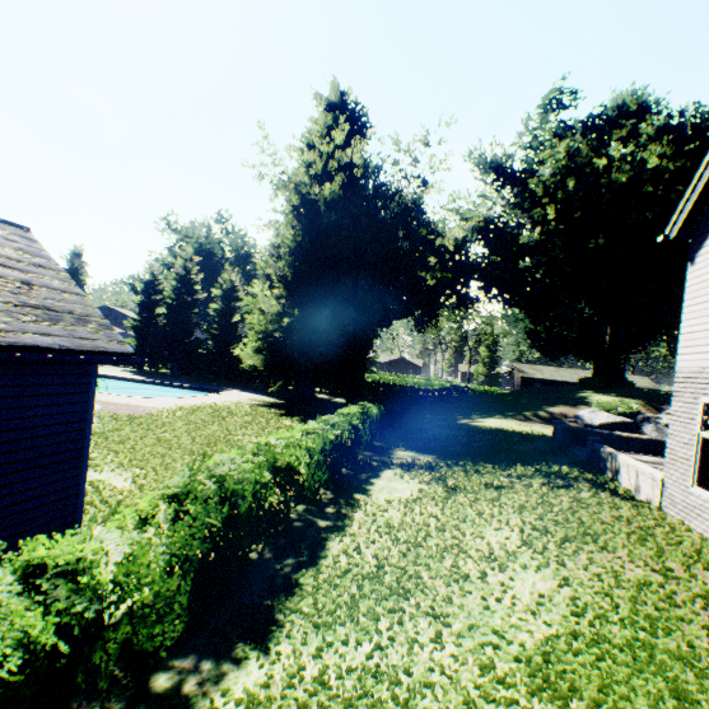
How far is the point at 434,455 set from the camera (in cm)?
1727

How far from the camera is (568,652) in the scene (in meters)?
4.54

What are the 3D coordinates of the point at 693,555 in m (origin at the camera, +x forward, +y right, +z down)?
(6.86, 5.96, 3.54)

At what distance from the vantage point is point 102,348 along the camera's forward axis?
7451 millimetres

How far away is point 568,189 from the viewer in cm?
3704

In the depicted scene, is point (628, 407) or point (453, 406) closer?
point (628, 407)

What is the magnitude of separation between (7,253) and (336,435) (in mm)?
8709

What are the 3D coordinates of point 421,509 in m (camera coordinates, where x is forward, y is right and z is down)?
(9.78, 1.66, 3.80)

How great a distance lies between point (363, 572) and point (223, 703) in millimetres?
3005

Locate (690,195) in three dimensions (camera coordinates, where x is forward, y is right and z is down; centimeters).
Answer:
(945, 789, -373)

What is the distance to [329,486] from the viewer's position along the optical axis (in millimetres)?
10795

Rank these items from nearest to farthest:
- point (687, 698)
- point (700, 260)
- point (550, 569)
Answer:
point (687, 698) → point (550, 569) → point (700, 260)

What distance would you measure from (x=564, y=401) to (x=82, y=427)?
1354 inches

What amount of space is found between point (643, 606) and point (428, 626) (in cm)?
300

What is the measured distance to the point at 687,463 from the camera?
8889 mm

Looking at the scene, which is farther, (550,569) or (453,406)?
(453,406)

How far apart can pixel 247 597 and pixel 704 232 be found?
40.2 feet

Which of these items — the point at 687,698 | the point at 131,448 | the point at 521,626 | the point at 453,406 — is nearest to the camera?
the point at 687,698

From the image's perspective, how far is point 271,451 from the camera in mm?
8166

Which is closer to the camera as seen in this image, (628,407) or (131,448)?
(131,448)

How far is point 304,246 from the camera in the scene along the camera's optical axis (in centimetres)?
3036

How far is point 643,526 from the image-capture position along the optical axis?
807 cm

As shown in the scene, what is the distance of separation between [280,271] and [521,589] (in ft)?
92.8
